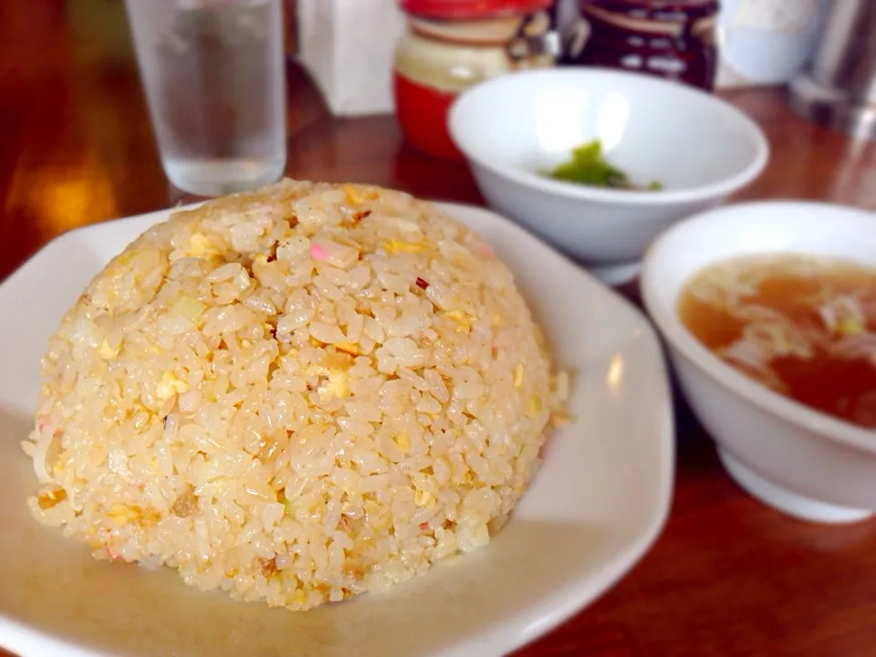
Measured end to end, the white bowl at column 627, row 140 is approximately 0.120 m.
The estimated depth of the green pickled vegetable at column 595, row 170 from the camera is 0.443 m.
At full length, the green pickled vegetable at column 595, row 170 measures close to 0.041 m.
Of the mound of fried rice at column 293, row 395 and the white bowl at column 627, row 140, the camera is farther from the white bowl.
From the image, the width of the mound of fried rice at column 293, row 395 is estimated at 0.147 m.
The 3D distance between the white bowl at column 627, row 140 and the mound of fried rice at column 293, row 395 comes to 0.216 m.
